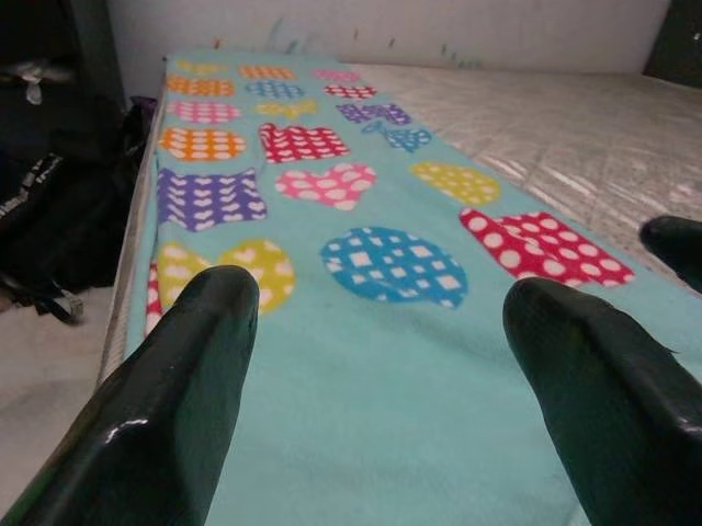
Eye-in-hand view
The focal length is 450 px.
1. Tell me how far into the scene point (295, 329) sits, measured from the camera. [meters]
That's 0.321 m.
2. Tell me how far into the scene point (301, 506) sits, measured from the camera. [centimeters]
I'd say 21.3 cm.
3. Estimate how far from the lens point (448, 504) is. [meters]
That's 0.221 m.
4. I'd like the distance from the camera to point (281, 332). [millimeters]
I'd say 317 mm.
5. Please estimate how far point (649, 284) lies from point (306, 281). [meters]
~0.330 m
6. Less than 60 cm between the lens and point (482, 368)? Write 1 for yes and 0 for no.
1
